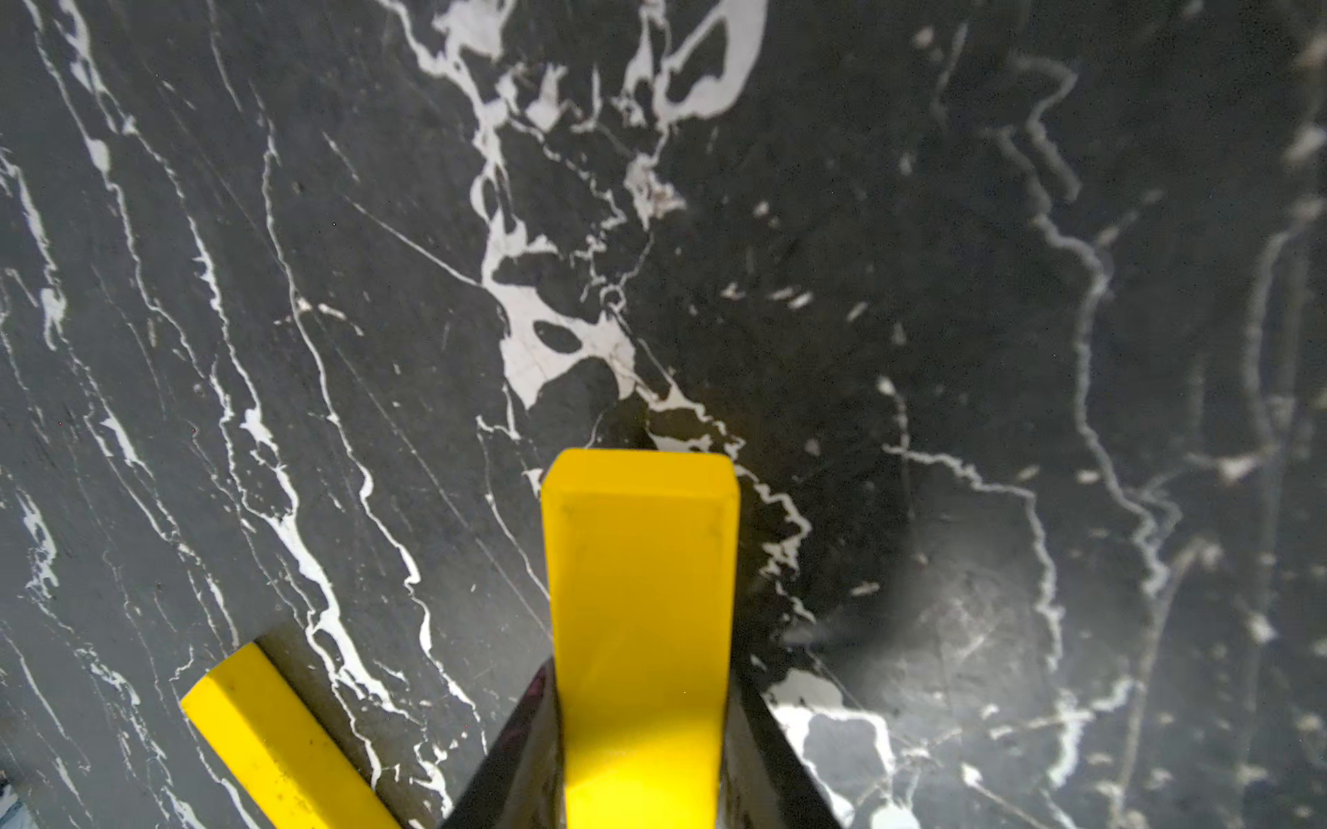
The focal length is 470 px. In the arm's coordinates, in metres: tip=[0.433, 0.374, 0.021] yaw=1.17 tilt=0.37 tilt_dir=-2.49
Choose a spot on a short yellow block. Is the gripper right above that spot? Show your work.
Short yellow block: at (639, 574)
Where the gripper would land: (647, 684)
Offset right in the image ~ 0.004 m
Offset up in the image ~ 0.036 m
Image right, in the arm's axes = (cos(yaw), sin(yaw)) = (cos(1.17), sin(1.17)) = (0.390, 0.921)
Image up, in the arm's axes = (-sin(yaw), cos(yaw)) = (-0.921, 0.390)
Move = offset right * image right + offset up * image up = 0.004 * (0.390, 0.921) + 0.036 * (-0.921, 0.390) = (-0.032, 0.018) m
New position = tip + move = (0.433, 0.374) + (-0.032, 0.018) = (0.401, 0.392) m
Length of the move = sqrt((-0.032)**2 + 0.018**2) = 0.037 m
Lined up (within 0.02 m)? 0.037 >= 0.02, so no
